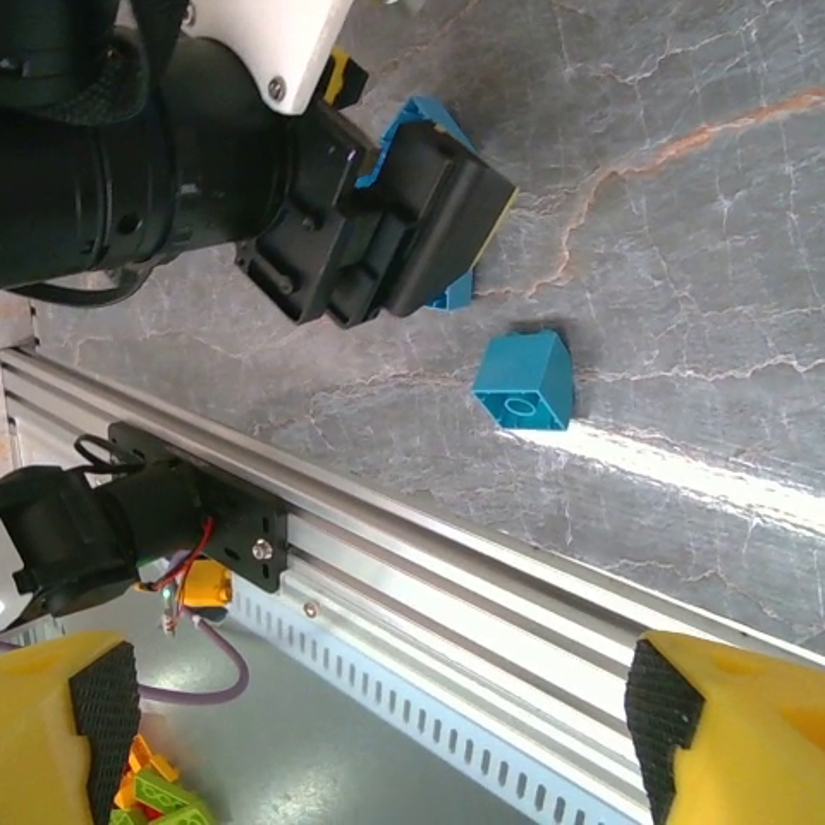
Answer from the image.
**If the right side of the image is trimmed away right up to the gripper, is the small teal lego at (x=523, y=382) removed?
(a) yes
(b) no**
a

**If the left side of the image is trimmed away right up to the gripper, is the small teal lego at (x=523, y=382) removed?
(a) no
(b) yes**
a

